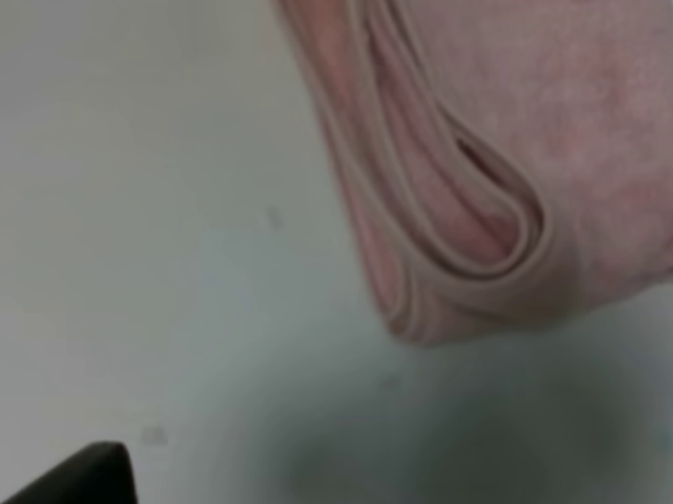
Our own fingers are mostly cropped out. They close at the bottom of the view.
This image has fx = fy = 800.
1. Which horizontal and vertical shift centers the end effector on the towel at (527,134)?
A. 4 cm left and 1 cm up
B. 4 cm right and 1 cm up
B.
